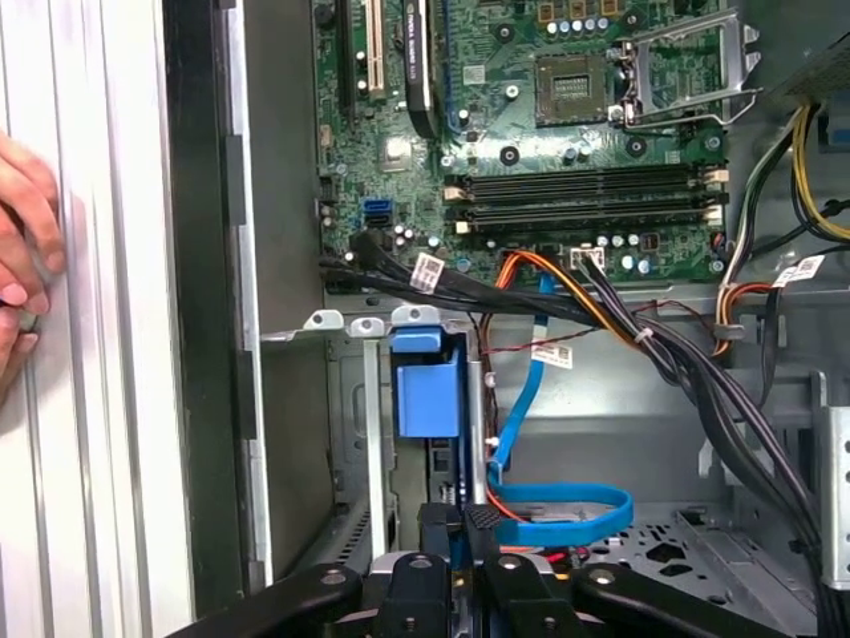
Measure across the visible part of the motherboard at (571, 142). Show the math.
True span ≈ 24.5 cm
Endpoints: (318, 142), (724, 142)
Span in pixels = 724 − 318 = 406 px
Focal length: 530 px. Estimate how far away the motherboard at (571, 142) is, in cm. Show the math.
Distance from the camera = focal length × true span / span in pixels = 530 × 24.5 / 406 = 32.0 cm
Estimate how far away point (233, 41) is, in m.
0.186
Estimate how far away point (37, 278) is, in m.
0.372
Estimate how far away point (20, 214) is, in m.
0.357
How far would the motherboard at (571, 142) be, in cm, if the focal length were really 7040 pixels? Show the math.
Distance from the camera = focal length × true span / span in pixels = 7040 × 24.5 / 406 = 424.8 cm
